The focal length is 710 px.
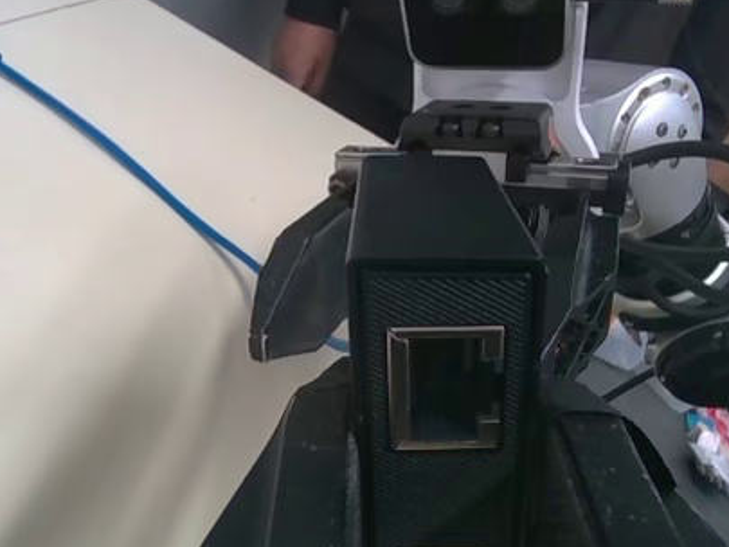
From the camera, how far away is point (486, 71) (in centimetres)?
19.0

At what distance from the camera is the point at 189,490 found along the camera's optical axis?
240mm

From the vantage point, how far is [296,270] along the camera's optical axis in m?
0.14

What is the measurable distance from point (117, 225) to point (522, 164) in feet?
0.72

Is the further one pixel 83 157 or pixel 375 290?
pixel 83 157

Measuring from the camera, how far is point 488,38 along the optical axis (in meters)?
0.18

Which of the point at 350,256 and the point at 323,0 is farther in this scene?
the point at 323,0

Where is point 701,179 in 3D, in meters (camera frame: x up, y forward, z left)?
(0.039, 0.296, -0.140)

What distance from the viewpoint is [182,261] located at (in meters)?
0.34

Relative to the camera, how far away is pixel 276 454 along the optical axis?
0.246 ft

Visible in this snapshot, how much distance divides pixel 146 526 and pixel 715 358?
9.48 inches

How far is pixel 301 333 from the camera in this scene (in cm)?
14.6

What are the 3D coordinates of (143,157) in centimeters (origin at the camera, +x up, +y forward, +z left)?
(6.3, 39.5, 12.1)

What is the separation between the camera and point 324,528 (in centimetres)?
6.2

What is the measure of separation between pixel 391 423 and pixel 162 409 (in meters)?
0.20

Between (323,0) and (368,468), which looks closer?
(368,468)

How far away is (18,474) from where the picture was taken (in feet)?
0.69

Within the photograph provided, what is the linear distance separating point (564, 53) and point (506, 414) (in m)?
0.13

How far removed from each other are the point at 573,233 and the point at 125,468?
0.16 metres

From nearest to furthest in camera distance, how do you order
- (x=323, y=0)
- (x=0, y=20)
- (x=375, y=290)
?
(x=375, y=290), (x=0, y=20), (x=323, y=0)

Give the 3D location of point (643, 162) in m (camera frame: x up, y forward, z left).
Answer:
(0.041, 0.266, -0.104)

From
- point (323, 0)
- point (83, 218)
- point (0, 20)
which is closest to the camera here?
point (83, 218)
